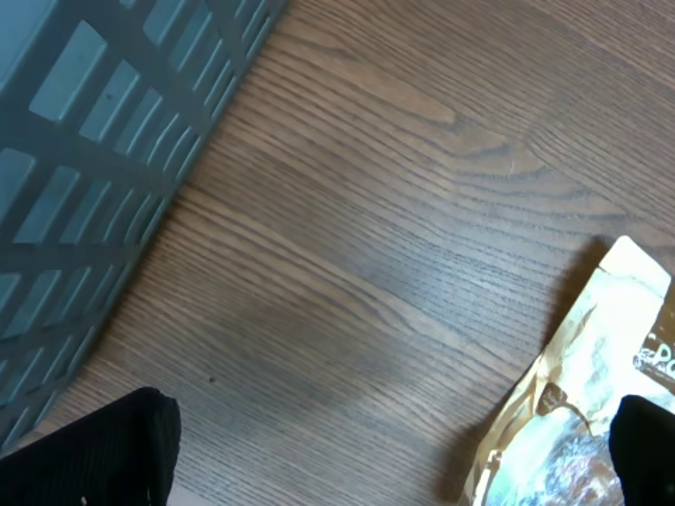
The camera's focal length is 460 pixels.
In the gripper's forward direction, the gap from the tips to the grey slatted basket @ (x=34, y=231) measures 63 mm.
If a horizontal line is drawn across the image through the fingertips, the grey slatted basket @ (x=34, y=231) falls above it.
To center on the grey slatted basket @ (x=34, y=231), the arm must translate left.
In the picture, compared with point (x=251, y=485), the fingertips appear higher.
